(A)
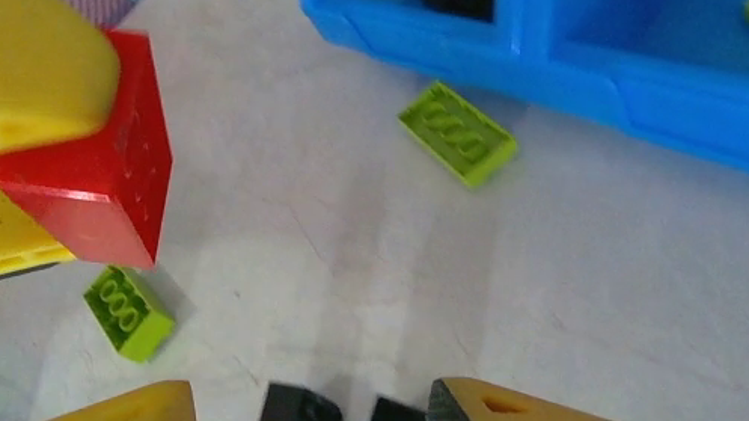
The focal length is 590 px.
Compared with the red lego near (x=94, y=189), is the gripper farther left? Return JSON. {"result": false}
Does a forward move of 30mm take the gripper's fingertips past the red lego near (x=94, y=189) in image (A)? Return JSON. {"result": true}
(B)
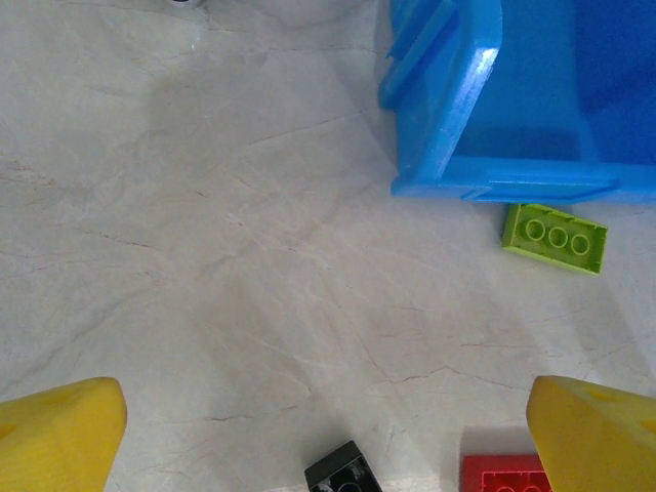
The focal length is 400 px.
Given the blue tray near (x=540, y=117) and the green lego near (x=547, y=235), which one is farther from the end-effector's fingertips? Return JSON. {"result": "blue tray"}
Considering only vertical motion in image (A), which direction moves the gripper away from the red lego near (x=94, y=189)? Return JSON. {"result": "down"}
